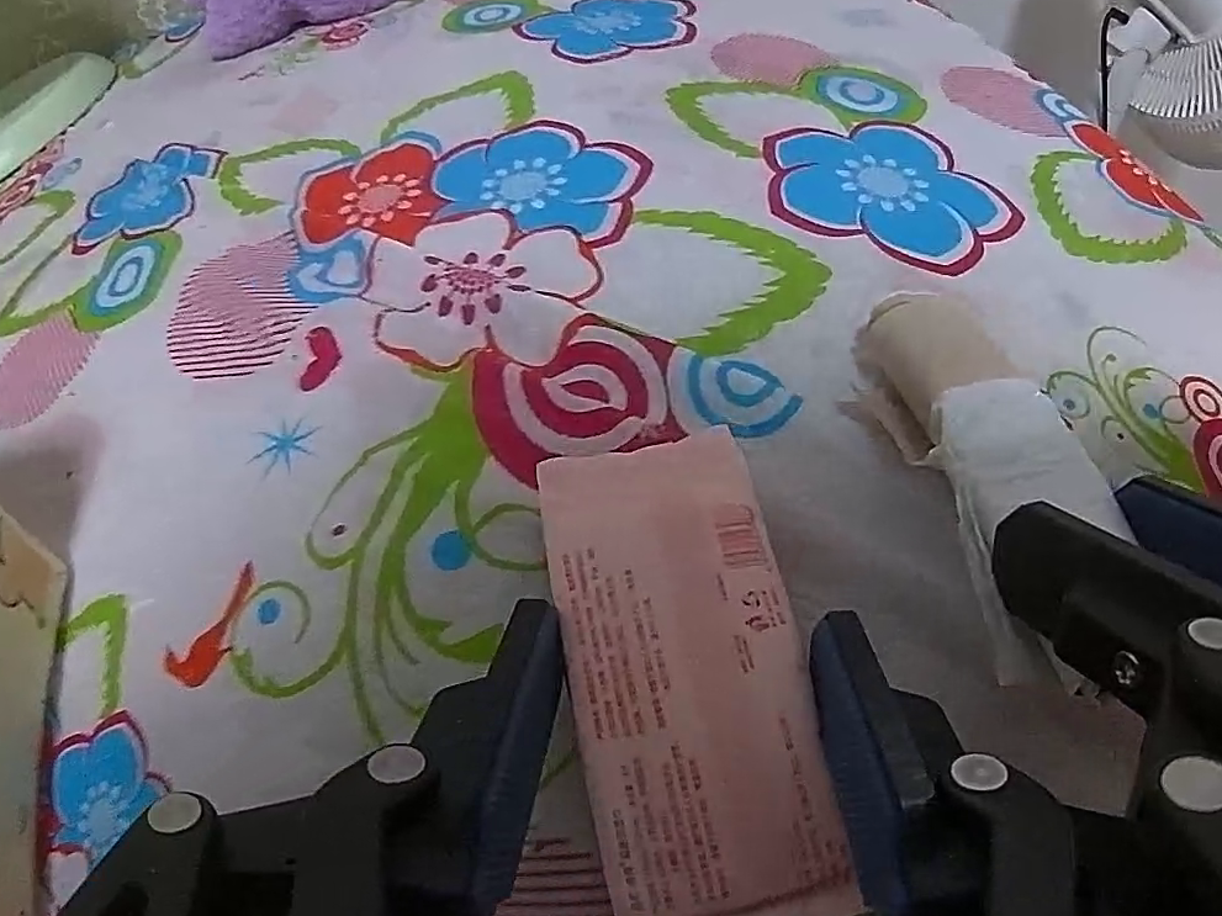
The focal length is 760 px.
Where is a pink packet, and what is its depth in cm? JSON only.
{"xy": [723, 843], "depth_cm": 10.1}
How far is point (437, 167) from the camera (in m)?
0.238
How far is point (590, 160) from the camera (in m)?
0.237
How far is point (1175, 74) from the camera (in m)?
0.501
